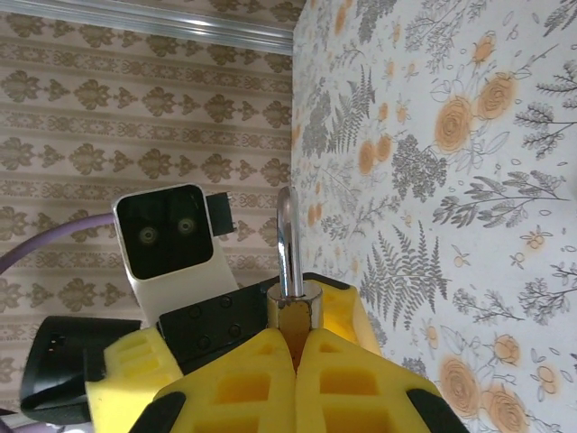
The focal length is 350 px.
<question>the depth at pixel (352, 83) in centimetres? Tell me briefly.</question>
<answer>Along the camera's viewing axis, pixel (352, 83) is 45.9 cm out.</answer>
<question>the depth at pixel (382, 294) in centimetres? Tell me briefly.</question>
<answer>Along the camera's viewing axis, pixel (382, 294) is 36.3 cm out.</answer>
<question>the depth at the padlock at (295, 315) in centimetres? Tell me briefly.</question>
<answer>Along the camera's viewing axis, the padlock at (295, 315) is 8.9 cm out.</answer>
